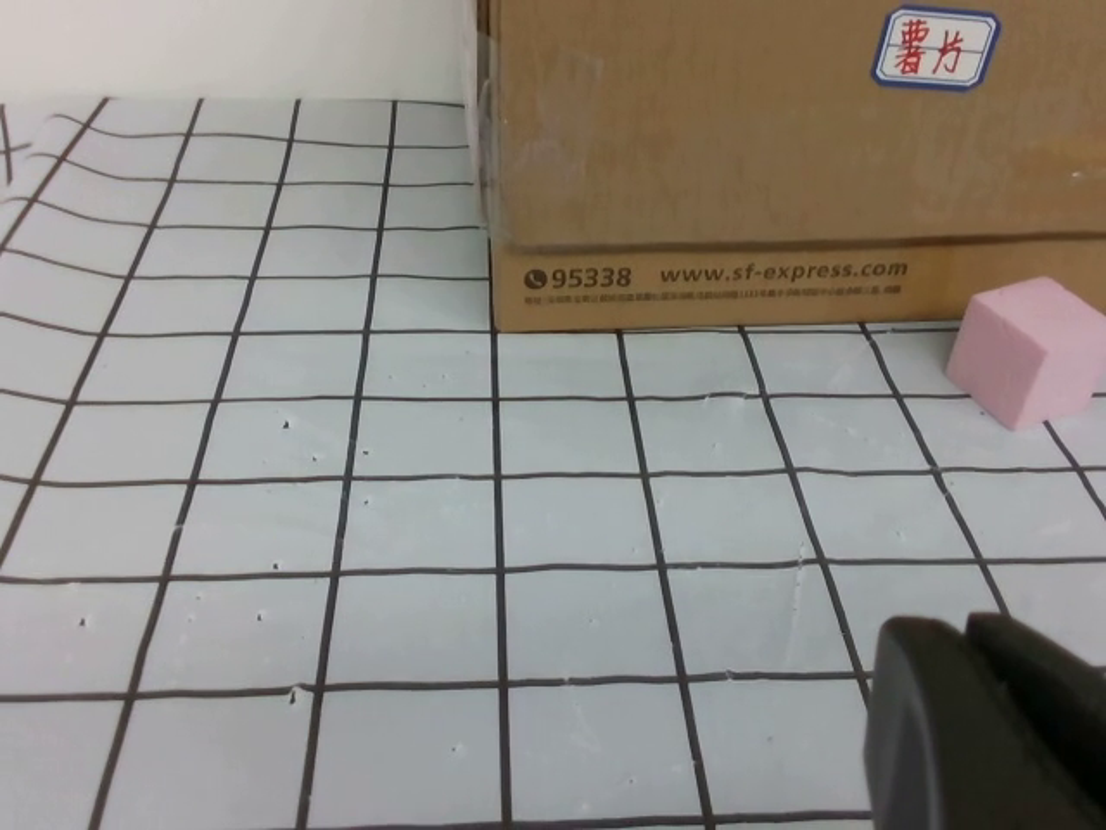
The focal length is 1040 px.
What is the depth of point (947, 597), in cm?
30.5
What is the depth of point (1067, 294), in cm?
36.6
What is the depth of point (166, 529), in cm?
31.6
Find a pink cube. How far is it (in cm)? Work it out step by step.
Pixel: (1030, 351)
Edge pixels: (966, 309), (1091, 395)
Apparent span = √((1091 − 966)² + (395 − 309)²) = 152 px
Physical span ≈ 5.2 cm
Depth = focal length × physical span ÷ apparent span = 1040 × 5.2 ÷ 152 = 35.6 cm
